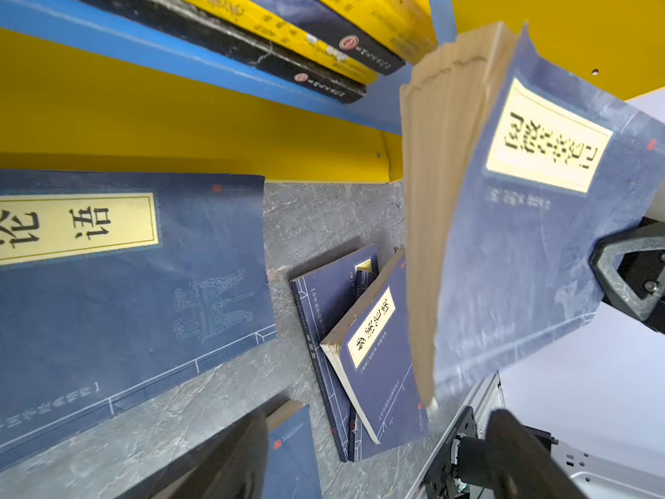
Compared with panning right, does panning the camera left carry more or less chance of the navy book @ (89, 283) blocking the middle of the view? more
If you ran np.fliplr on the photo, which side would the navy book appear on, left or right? right
